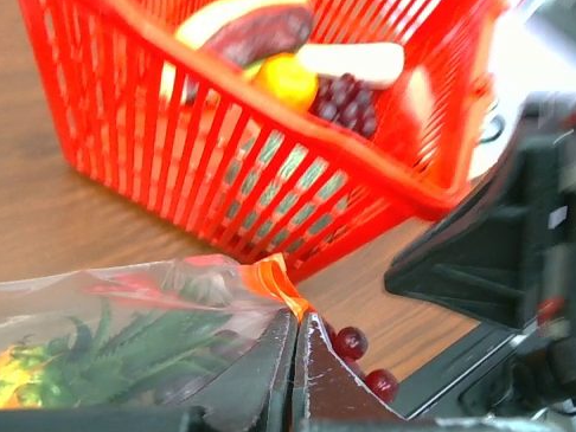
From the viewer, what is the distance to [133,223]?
45.4cm

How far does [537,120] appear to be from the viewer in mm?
193

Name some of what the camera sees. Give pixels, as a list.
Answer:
- pineapple (21, 373)
- orange zipper (273, 281)

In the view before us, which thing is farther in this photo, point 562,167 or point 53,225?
point 53,225

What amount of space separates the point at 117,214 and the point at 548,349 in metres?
0.47

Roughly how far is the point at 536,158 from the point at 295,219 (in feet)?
0.72

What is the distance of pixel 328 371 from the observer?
93 mm

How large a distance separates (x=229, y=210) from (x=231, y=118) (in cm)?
7.9

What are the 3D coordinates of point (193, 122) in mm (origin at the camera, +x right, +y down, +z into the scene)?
(-63, -62, 321)

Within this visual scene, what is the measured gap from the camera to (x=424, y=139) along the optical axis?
393 mm

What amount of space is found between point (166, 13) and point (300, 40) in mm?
167

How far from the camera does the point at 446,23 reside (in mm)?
570

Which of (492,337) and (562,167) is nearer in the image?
(562,167)

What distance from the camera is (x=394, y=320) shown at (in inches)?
19.97

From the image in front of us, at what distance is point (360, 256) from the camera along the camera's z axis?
535 mm

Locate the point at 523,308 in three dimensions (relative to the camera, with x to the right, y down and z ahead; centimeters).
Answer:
(11.3, 4.4, 21.0)

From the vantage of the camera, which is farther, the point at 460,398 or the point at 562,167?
the point at 460,398

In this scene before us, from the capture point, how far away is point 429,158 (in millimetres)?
353
